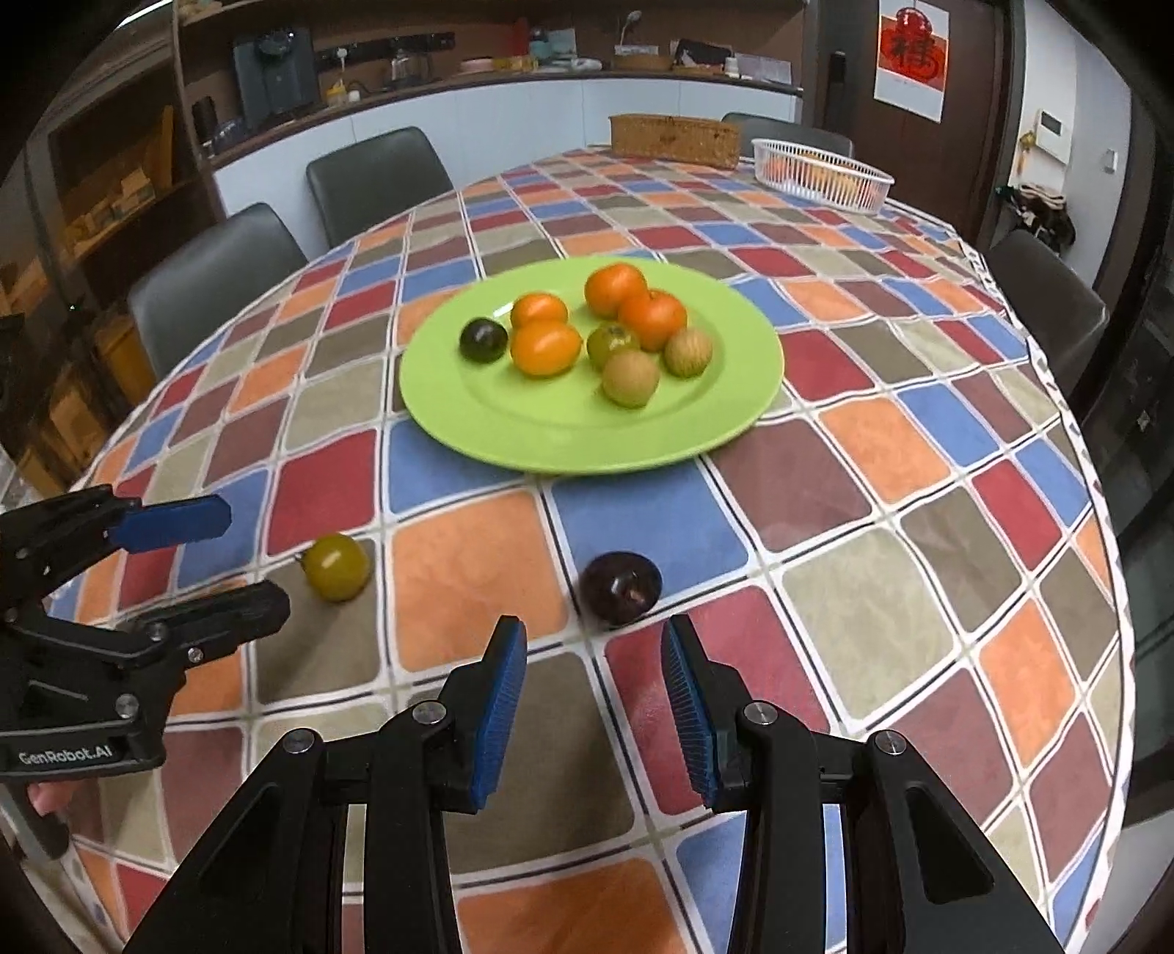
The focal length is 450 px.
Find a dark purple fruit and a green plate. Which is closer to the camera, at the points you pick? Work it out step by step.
Dark purple fruit: at (621, 589), depth ≈ 14.9 cm
Green plate: at (514, 426), depth ≈ 20.9 cm
Depths: 14.9 < 20.9
Closer: dark purple fruit
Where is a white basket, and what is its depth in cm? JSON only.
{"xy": [822, 175], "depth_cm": 50.6}
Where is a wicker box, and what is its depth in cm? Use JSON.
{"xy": [673, 141], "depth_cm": 65.7}
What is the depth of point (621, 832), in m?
0.118
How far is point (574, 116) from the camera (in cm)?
136.2
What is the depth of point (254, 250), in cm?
59.4
